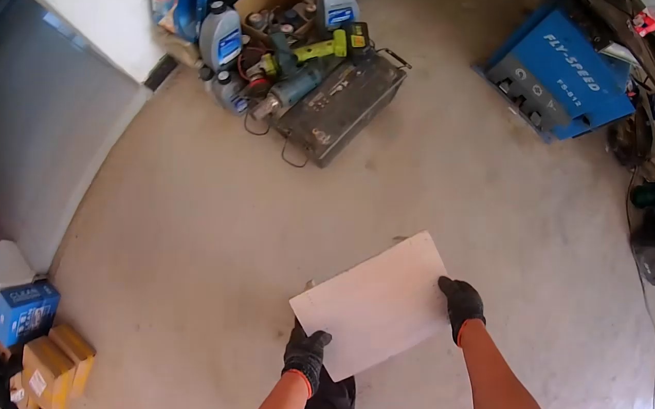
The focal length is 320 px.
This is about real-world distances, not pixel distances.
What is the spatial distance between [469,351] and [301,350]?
278mm

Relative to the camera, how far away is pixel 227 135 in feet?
3.476

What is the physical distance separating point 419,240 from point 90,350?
131.1cm

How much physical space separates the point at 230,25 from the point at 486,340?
0.943 metres

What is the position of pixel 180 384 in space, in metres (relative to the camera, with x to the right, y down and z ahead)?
(-0.533, 0.619, 0.902)

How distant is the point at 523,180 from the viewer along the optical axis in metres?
1.093

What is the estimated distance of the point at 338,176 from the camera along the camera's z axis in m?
1.072

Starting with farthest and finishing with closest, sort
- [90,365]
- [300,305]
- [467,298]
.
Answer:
[90,365], [300,305], [467,298]

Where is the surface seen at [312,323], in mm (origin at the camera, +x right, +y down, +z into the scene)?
(-28, 221, 556)

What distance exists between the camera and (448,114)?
1.129 m

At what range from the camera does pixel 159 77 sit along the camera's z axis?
41.62 inches

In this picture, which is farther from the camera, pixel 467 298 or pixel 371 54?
pixel 371 54

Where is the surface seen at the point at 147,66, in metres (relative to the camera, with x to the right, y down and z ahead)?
(-0.661, -0.543, 0.964)

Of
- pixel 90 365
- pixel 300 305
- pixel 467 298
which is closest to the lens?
pixel 467 298

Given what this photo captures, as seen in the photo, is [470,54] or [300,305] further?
[470,54]

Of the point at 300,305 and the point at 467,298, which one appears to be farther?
the point at 300,305

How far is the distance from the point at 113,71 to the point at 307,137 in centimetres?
92.0

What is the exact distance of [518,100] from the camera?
1.075 m

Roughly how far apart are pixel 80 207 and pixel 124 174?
0.891ft

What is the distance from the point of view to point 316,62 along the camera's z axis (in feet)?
2.868

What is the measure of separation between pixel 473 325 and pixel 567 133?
106.2cm

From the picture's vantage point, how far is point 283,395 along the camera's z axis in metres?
0.405

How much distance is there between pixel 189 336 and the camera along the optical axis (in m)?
0.960
